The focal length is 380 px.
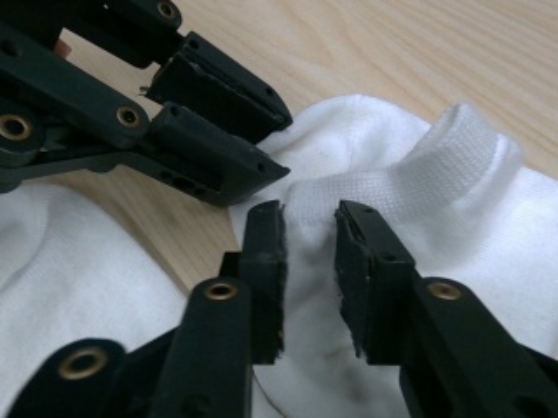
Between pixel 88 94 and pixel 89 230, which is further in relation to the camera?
pixel 89 230

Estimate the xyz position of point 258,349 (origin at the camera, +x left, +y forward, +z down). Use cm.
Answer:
(0.4, 6.9, 2.6)

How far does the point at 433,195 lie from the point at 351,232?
0.122ft

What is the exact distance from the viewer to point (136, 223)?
0.124 meters

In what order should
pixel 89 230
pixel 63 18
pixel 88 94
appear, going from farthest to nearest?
pixel 89 230
pixel 63 18
pixel 88 94

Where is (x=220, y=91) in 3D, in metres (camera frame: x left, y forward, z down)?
(0.018, 0.113, -0.035)

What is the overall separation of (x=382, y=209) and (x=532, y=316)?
5.1cm

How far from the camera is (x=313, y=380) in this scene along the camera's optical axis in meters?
0.102

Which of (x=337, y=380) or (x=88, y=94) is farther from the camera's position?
(x=337, y=380)

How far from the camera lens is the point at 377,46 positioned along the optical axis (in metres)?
0.162

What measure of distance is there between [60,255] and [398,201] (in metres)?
0.102

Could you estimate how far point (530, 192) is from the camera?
0.119 metres

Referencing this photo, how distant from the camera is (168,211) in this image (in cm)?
12.6

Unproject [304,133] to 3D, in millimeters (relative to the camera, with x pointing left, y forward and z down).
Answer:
(-9, 137, -27)

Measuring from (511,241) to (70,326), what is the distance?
0.434 feet

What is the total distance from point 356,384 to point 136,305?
0.065 metres

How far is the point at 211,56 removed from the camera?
109 millimetres

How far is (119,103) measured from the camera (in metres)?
0.082

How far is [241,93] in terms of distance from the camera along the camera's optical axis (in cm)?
11.5

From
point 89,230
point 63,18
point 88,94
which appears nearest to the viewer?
point 88,94

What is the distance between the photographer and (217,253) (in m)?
0.119

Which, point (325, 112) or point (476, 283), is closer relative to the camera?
point (476, 283)

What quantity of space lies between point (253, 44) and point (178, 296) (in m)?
0.111
